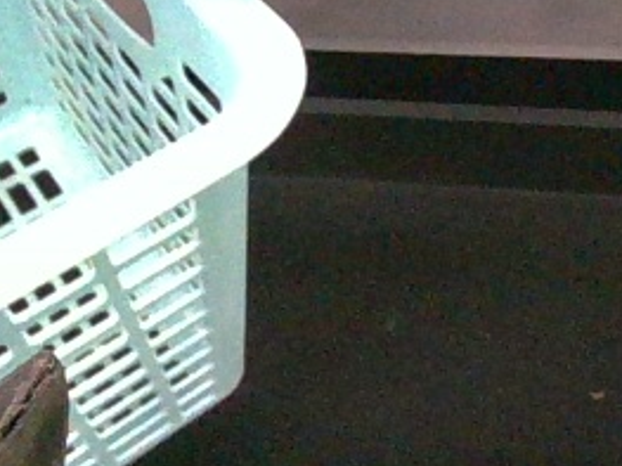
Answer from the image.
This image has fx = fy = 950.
> Depth reading at the spot at pixel (x=445, y=455)? (Unit: cm) Round it. Digits only.
59
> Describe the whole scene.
A pale green plastic basket with slotted sides fills much of the left of the view. To its right is a dark, mostly bare surface, with a lighter greyish band along the top. Part of a brownish object, probably a gripper finger, shows at the lower left edge.
> Is the spot at pixel (x=169, y=105) more remote from the camera than the spot at pixel (x=41, y=358)?
Yes
> What's the distance from my viewpoint to the basket at (x=166, y=5)? (Unit: cm) Round it. Digits only.
30
> Please report the distance between the lens and the spot at pixel (x=232, y=230). (Unit: cm) Round it. Digits only.
31
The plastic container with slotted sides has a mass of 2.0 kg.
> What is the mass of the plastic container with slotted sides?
Its mass is 2.0 kg.
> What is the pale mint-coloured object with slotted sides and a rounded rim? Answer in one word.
Basket
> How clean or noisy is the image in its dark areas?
The dark areas look grainy, with visible speckled noise.
